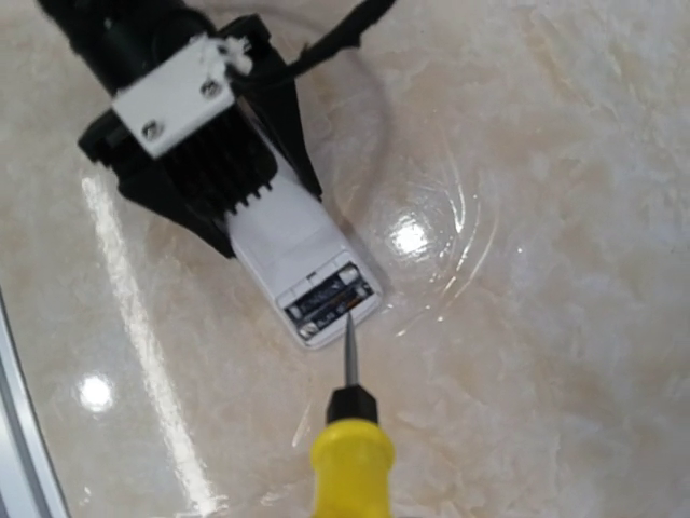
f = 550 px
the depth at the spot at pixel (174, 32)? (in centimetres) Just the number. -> 23.5
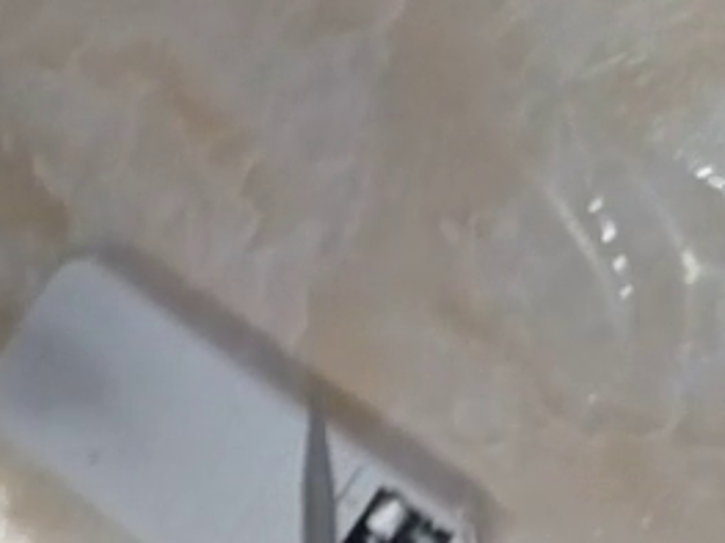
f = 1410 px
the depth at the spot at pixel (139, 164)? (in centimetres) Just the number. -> 38.5
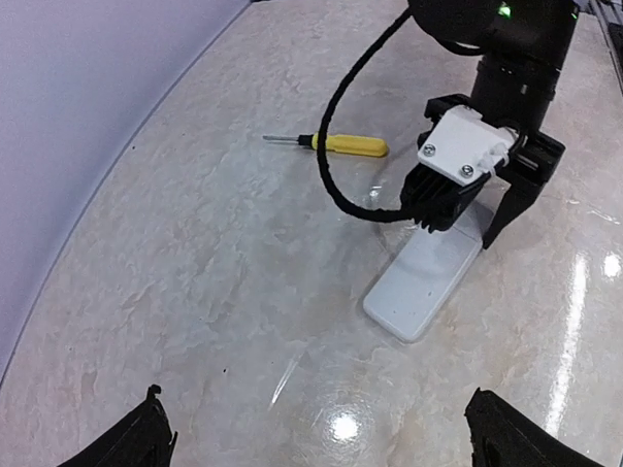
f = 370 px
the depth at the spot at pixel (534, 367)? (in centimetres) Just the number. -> 23.2
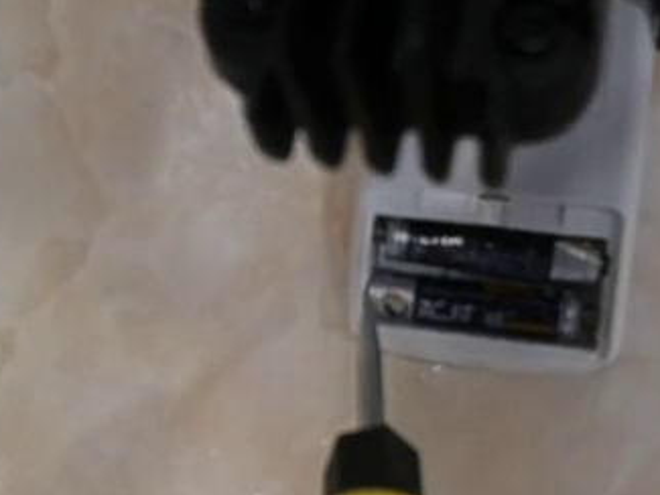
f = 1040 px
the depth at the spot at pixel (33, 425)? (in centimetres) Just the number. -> 20.0
